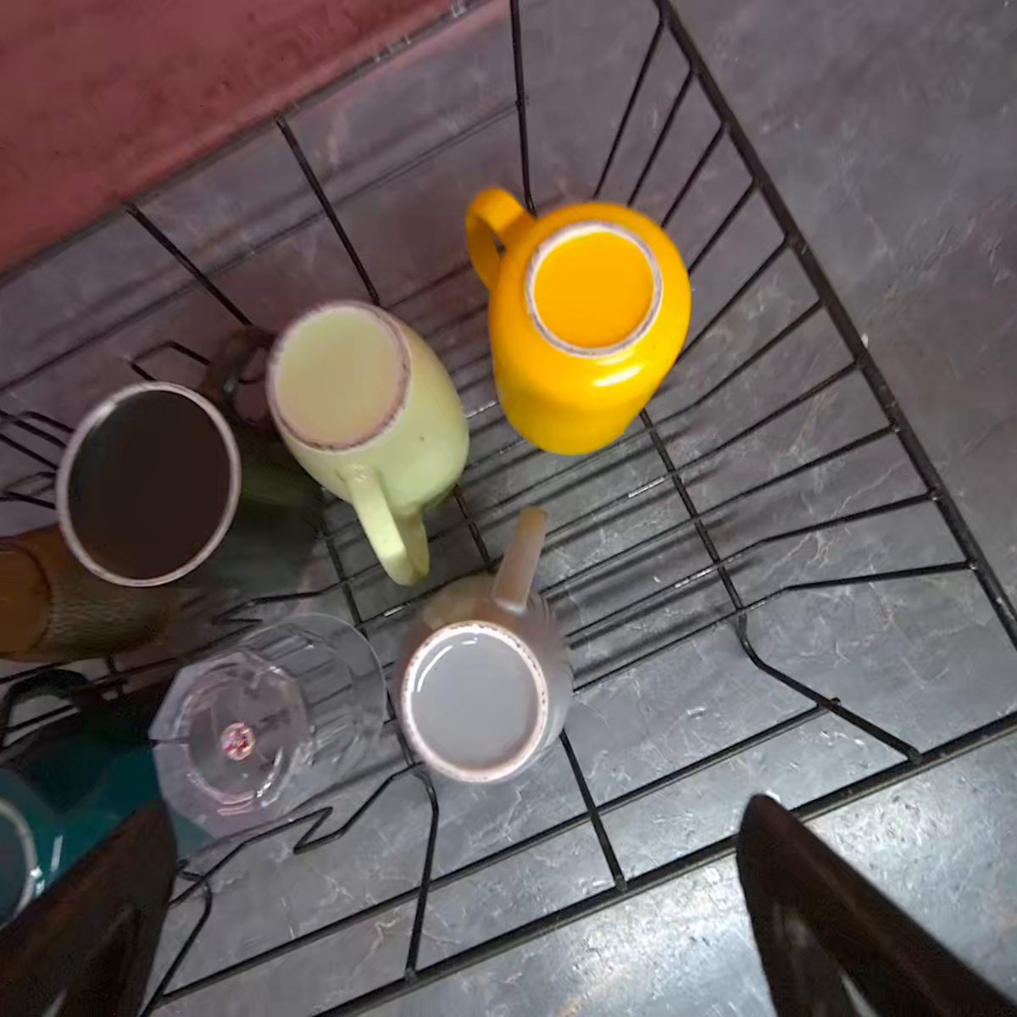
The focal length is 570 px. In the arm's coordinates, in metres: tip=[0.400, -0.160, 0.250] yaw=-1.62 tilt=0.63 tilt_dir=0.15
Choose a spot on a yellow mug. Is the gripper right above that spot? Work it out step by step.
Yellow mug: pixel (588, 284)
Where the gripper would land: (498, 704)
Error right in the picture ≈ 0.036 m
Error up in the picture ≈ 0.147 m
Picture right, in the arm's axes = (cos(yaw), sin(yaw)) = (cos(-1.62), sin(-1.62)) = (-0.049, -0.999)
Picture up, in the arm's axes = (-sin(yaw), cos(yaw)) = (0.999, -0.049)
Move = error right · picture right + error up · picture up = 0.036 · (-0.049, -0.999) + 0.147 · (0.999, -0.049) = (0.145, -0.043) m
Target = tip + move = (0.400, -0.160) + (0.145, -0.043) = (0.545, -0.203) m
Distance to move = √(0.145² + (-0.043)²) = 0.151 m
Lined up (within 0.02 m)? 0.151 ≥ 0.02, so no
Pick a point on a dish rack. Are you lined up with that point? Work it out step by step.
Dish rack: pixel (673, 535)
Where the gripper would land: (498, 704)
Error right in the picture ≈ 0.092 m
Error up in the picture ≈ 0.068 m
Picture right, in the arm's axes = (cos(yaw), sin(yaw)) = (cos(-1.62), sin(-1.62)) = (-0.049, -0.999)
Picture up, in the arm's axes = (-sin(yaw), cos(yaw)) = (0.999, -0.049)
Move = error right · picture right + error up · picture up = 0.092 · (-0.049, -0.999) + 0.068 · (0.999, -0.049) = (0.063, -0.095) m
Target = tip + move = (0.400, -0.160) + (0.063, -0.095) = (0.463, -0.255) m
Distance to move = √(0.063² + (-0.095)²) = 0.114 m
Lined up (within 0.02 m)? 0.114 ≥ 0.02, so no
